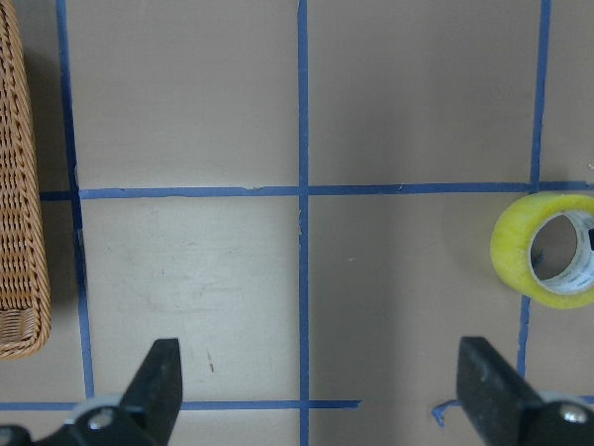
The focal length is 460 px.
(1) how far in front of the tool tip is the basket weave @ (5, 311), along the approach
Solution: 297 millimeters
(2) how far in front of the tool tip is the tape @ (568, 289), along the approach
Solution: 293 millimeters
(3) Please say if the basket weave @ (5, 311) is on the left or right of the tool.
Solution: Left
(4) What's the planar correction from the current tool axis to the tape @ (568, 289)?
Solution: Right by 261 millimeters, then down by 74 millimeters
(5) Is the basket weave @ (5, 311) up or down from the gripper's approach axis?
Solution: Down
